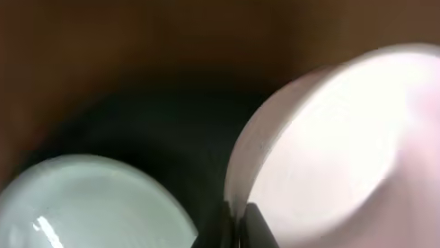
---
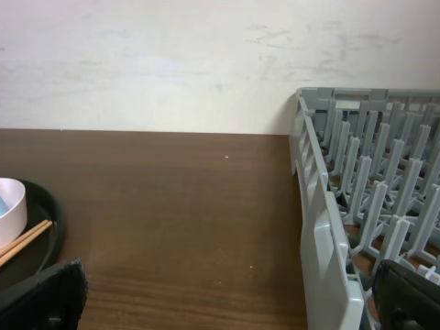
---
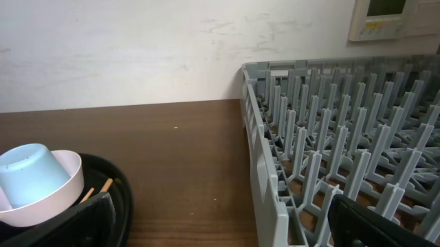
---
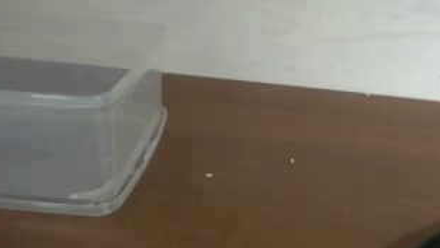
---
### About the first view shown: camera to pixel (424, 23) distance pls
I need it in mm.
201

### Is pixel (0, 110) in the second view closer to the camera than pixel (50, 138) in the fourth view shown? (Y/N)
N

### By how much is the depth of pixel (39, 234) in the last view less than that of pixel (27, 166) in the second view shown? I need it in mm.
160

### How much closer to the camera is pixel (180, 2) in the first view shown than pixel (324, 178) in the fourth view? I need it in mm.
223

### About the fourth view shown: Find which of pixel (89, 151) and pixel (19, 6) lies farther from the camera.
pixel (19, 6)

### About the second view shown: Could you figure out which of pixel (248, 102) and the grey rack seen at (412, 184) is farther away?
pixel (248, 102)

